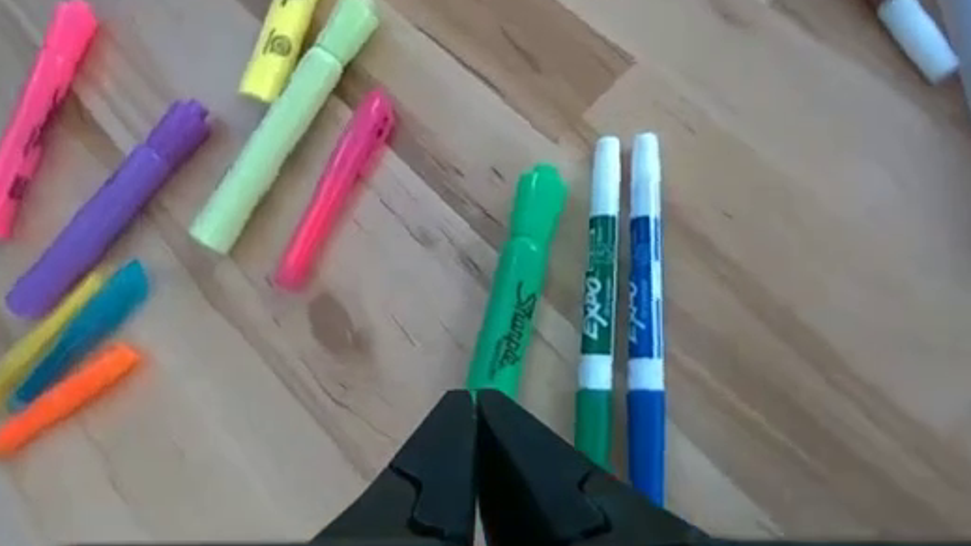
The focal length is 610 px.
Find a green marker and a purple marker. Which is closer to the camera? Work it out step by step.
Green marker: pixel (494, 371), depth: about 20.2 cm
Purple marker: pixel (83, 242), depth: about 25.9 cm
Comparison: 20.2 < 25.9
Answer: green marker
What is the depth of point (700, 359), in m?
0.201
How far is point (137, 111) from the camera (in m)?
0.282
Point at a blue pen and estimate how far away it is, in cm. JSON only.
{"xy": [113, 305], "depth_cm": 25.7}
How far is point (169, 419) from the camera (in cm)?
24.8
